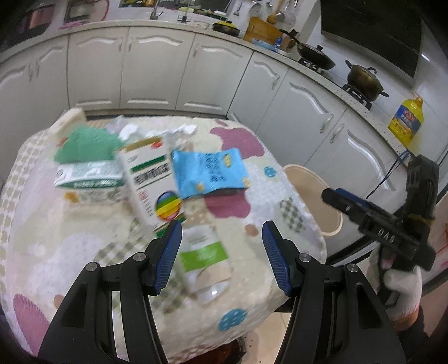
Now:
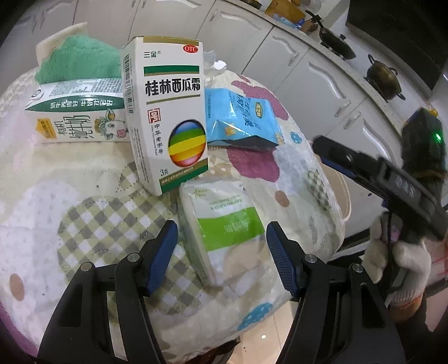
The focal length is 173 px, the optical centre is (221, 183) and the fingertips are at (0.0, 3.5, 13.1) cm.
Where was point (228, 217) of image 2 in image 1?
[200, 250]
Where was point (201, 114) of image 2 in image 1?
[173, 185]
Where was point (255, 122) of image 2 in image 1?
[222, 175]
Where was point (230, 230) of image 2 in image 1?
[200, 258]
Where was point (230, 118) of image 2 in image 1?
[199, 178]
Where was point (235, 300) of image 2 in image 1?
[211, 305]
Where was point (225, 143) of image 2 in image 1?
[200, 196]
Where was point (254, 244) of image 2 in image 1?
[219, 266]
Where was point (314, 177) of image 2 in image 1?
[287, 205]
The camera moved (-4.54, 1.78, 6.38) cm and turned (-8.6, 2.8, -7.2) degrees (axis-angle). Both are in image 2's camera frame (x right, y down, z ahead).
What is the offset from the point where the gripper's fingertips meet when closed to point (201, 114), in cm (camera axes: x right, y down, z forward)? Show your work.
Same point in image 1: (173, 185)
Lens distortion: too large to triangulate
Depth ≈ 11.7 cm
Right of the camera ≈ -1.5 cm
Down from the camera ≈ -5.0 cm
From the fingertips = (right, down, depth) - fingertips = (-1.5, -5.0, 11.7) - (0.0, 3.5, 13.1) = (-1.5, -8.5, -1.4) cm
Is that point where the fingertips would close? no
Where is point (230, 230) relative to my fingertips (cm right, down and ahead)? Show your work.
Same point in image 1: (200, 258)
Lens distortion: small
Without the rotation = (200, 258) rotated by (8.6, -2.8, 7.2) degrees = (185, 226)
Disparity in x = 185 - 230 = -45 px
Pixels from centre = 185 - 221 = -36 px
Depth = (focal length * move right - pixels from centre * move ahead) / disparity = (173 * (-4.54) - (-36) * 6.38) / (-45) = (-785.42 - (-229.68)) / (-45) = -555.74 / (-45) = 12.3 cm
Right of the camera = (x - centre x) * depth / focal length = (230 - 221) * 12.3 / 173 = 0.6 cm
Down from the camera = (y - centre y) * depth / focal length = (230 - 183) * 12.3 / 173 = 3.3 cm
From the fingertips = (right, down, depth) - fingertips = (0.6, 3.3, 12.3) - (0.0, 3.5, 13.1) = (0.6, -0.2, -0.8) cm
Is that point where the fingertips would close? yes
